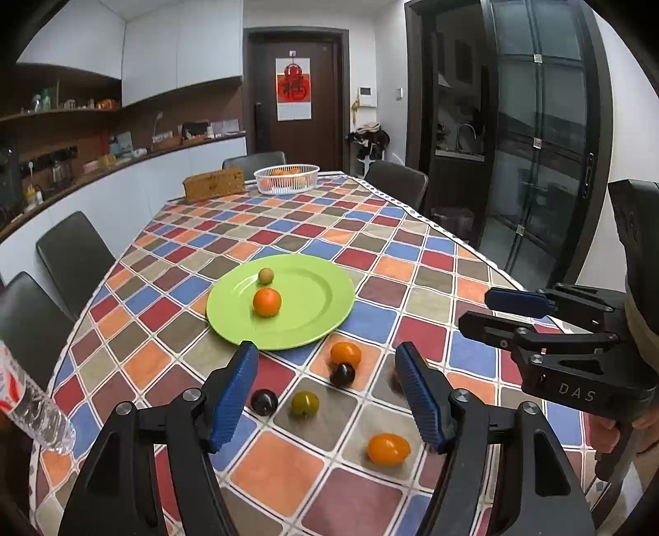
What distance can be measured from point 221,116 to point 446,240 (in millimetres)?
2083

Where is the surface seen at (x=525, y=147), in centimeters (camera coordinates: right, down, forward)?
(103.9, -68.9, 87.7)

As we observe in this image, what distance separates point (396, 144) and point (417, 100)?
46.0 centimetres

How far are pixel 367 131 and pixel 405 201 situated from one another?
5.239 feet

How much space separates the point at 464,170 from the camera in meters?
2.032

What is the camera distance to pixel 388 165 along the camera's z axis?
0.875m

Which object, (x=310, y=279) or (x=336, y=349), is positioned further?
(x=310, y=279)

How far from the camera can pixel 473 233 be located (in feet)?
4.732

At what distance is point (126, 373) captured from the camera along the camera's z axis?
248 millimetres

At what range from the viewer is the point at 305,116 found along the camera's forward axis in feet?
6.836

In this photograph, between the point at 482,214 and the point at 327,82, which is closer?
the point at 482,214

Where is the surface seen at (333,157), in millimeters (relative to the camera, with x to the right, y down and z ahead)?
(66, -1257, 2396)

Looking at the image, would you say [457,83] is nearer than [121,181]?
No

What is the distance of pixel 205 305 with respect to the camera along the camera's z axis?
37.1cm

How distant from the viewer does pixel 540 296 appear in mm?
132

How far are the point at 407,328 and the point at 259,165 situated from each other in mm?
1228

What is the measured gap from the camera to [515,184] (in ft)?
3.375

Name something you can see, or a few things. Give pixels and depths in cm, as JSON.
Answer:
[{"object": "small brown fruit", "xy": [265, 276], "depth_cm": 39.7}, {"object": "brown box", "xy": [213, 185], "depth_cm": 88.4}, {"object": "green plate", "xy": [329, 326], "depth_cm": 30.7}]
